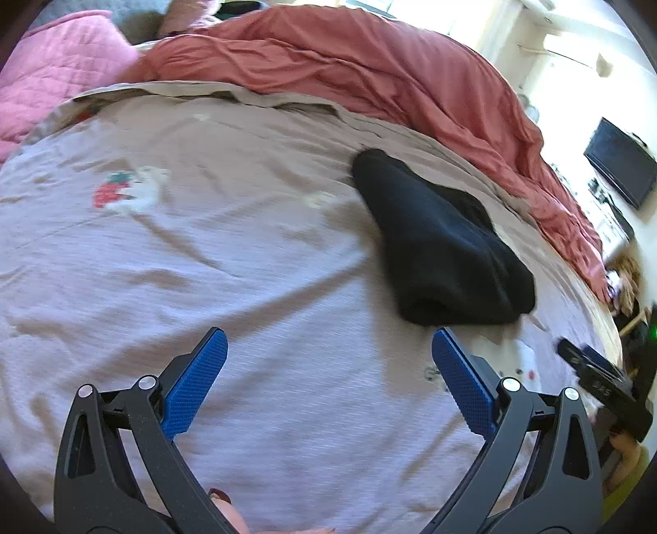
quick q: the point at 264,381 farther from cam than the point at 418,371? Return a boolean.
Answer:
false
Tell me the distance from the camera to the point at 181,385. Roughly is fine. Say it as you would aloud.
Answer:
seven centimetres
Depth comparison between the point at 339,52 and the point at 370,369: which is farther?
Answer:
the point at 339,52
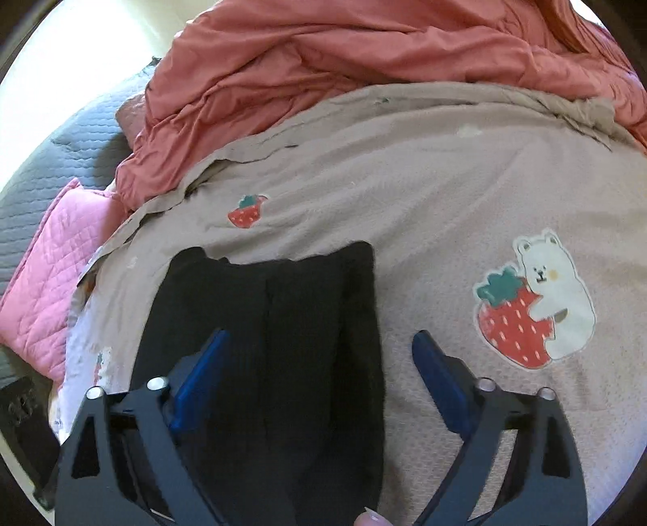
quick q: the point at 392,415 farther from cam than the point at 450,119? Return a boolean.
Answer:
false
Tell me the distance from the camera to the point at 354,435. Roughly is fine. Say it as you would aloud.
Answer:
ten centimetres
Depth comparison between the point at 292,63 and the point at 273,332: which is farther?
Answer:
the point at 292,63
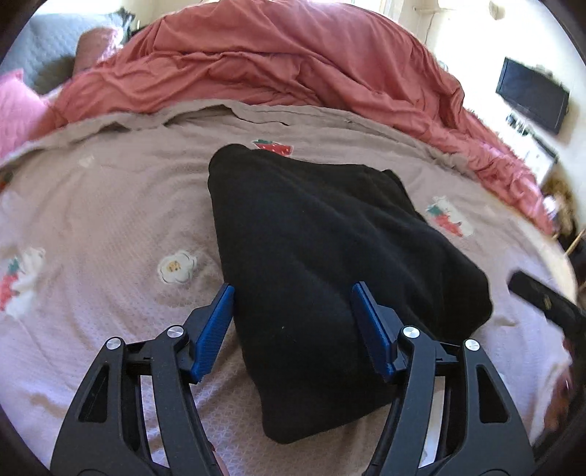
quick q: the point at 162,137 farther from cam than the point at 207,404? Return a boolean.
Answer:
true
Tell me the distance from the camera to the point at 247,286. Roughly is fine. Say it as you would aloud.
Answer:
twelve centimetres
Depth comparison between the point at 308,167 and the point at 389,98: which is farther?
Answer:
the point at 389,98
